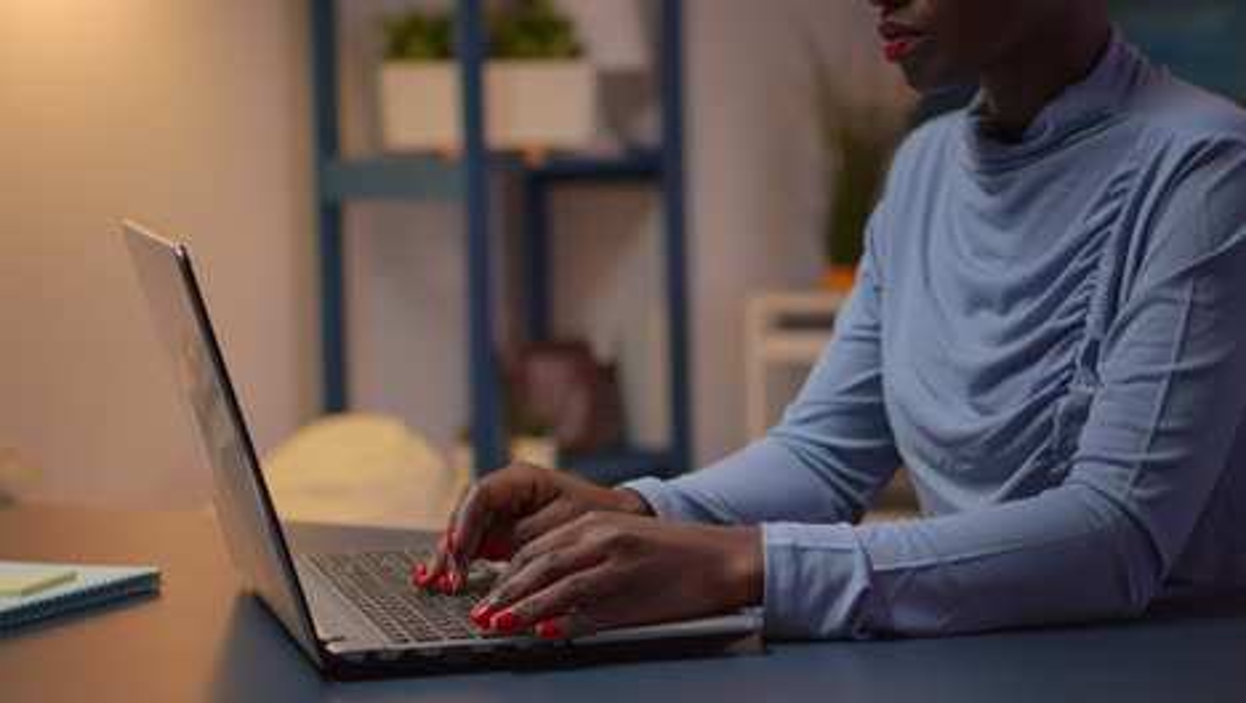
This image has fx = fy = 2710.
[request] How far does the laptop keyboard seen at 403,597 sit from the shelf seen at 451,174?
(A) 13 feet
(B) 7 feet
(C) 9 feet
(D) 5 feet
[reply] (B) 7 feet
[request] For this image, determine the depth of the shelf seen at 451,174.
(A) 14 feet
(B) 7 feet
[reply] (A) 14 feet
